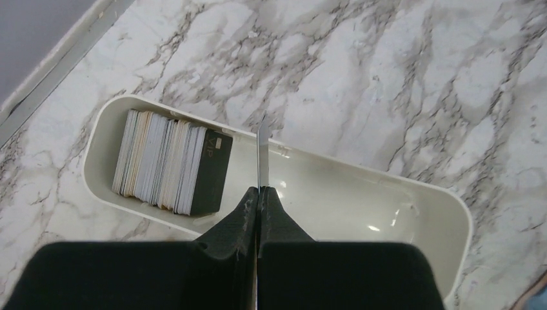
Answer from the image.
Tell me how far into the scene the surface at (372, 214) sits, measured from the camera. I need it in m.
0.302 m
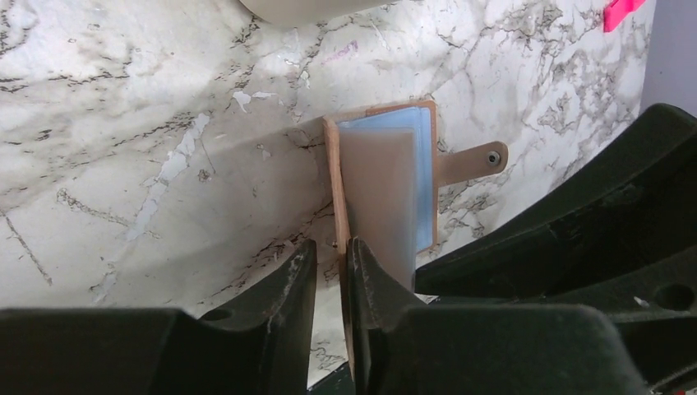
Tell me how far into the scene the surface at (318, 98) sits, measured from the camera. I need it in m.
0.184 m
